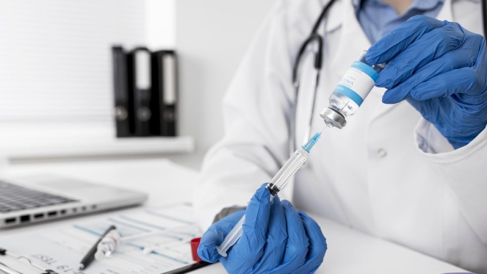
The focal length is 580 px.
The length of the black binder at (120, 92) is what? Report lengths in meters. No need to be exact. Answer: 0.33 m.
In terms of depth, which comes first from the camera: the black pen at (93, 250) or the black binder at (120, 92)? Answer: The black pen.
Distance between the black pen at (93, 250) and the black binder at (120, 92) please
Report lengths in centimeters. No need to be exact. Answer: 133 cm.
